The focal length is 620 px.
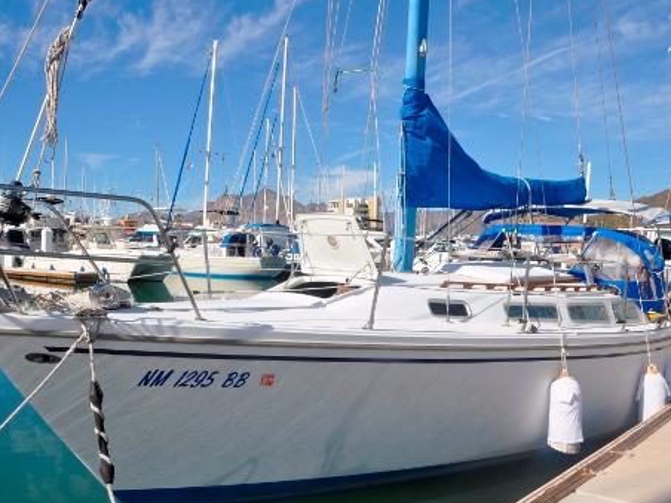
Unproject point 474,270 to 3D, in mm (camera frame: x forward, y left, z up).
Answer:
(7264, -1613, -226)

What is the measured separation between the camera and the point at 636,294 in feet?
27.5

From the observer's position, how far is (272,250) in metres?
32.1

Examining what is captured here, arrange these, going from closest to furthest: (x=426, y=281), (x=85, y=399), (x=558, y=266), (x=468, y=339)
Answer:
(x=85, y=399) → (x=468, y=339) → (x=426, y=281) → (x=558, y=266)

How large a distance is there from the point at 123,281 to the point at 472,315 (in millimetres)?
23659

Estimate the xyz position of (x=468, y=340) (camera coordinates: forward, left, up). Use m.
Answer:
(5.40, -1.15, -0.77)

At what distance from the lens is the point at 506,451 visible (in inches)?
240

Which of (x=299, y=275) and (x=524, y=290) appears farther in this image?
(x=299, y=275)

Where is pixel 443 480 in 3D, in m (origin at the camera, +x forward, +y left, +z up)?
(6.12, -1.06, -2.25)

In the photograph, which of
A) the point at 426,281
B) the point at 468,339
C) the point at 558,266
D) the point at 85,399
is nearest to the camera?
the point at 85,399

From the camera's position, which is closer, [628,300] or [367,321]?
[367,321]

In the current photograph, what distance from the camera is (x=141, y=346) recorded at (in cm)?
438

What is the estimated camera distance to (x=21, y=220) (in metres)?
3.98

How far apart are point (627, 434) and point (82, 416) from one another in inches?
183

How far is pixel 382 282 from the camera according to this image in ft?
20.5

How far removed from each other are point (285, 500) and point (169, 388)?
5.32 ft

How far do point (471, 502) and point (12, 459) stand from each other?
4878 millimetres

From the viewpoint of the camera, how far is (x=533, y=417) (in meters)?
6.08

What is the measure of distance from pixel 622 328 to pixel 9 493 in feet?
21.3

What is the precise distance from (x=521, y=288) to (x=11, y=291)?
188 inches

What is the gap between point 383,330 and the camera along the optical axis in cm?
522

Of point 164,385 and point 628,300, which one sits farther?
point 628,300

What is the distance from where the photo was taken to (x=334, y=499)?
18.5ft
